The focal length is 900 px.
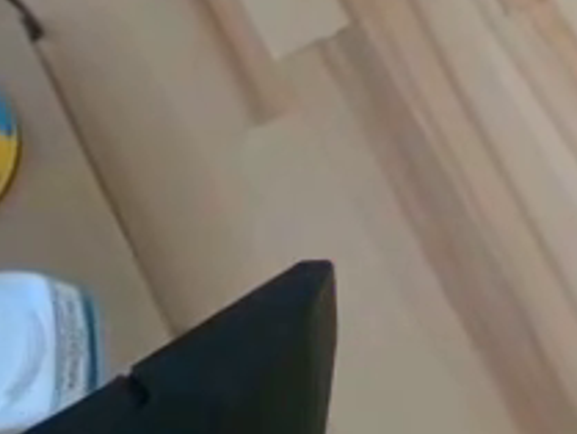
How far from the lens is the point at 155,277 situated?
16.62 inches

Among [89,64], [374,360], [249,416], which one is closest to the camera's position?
[249,416]

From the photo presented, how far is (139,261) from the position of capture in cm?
42.4

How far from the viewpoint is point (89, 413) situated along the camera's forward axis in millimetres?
74

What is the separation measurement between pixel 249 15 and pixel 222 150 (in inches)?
2.70

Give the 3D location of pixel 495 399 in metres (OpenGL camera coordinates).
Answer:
(0.093, -0.081, -0.400)

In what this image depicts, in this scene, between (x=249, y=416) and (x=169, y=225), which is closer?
(x=249, y=416)

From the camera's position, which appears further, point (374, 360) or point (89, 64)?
point (89, 64)

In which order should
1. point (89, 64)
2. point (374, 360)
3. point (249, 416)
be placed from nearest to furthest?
1. point (249, 416)
2. point (374, 360)
3. point (89, 64)

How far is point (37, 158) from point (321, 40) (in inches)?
5.47

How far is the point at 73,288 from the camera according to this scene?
0.352 metres

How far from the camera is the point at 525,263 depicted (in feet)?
1.346

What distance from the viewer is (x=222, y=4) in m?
0.445

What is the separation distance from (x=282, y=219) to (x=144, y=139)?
7.4 cm

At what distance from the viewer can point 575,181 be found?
1.364ft

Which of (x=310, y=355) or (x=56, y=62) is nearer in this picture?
(x=310, y=355)

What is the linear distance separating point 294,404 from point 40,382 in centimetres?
23.0

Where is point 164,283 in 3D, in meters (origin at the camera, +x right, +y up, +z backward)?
(-0.053, -0.028, -0.421)

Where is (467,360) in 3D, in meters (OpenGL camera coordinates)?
(0.081, -0.064, -0.405)

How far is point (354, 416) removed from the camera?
40.4 cm

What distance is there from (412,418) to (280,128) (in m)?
0.145

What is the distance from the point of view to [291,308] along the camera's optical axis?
0.305ft

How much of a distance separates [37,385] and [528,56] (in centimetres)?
26.4
